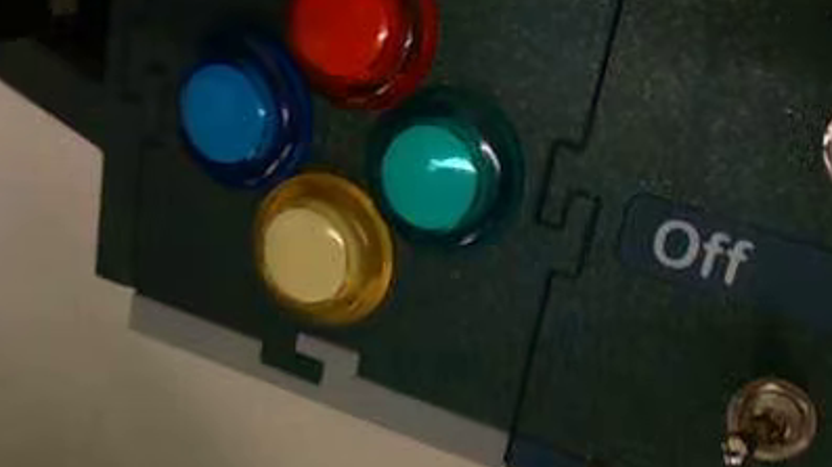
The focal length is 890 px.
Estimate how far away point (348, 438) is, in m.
0.300
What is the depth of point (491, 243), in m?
0.183
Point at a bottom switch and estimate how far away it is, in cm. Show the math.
Location: (772, 421)
Opposite edges: (726, 424), (818, 424)
Apparent span = 818 - 726 = 92 px
True span: about 1.7 cm
Depth = focal length * true span / apparent span = 890 * 1.7 / 92 = 16.4 cm
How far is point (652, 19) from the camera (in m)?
0.162
